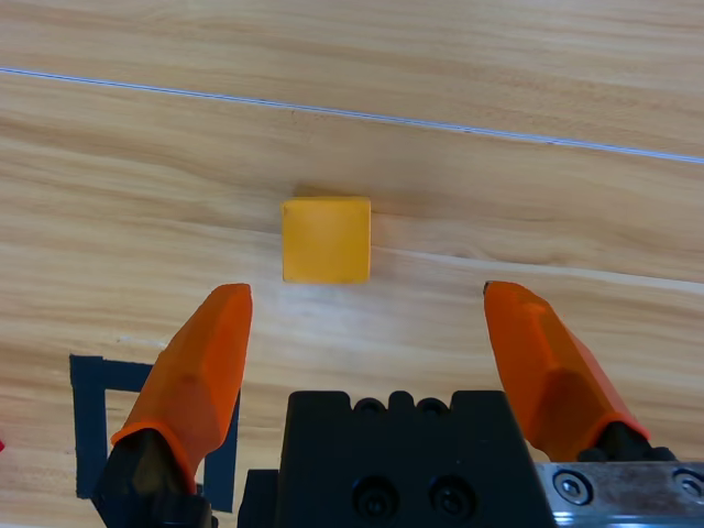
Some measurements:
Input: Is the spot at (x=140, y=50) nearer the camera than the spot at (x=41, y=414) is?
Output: yes
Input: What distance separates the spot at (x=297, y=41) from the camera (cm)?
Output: 21.0 cm
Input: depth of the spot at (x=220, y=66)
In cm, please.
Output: 21.4 cm
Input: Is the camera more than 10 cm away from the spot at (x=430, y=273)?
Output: yes
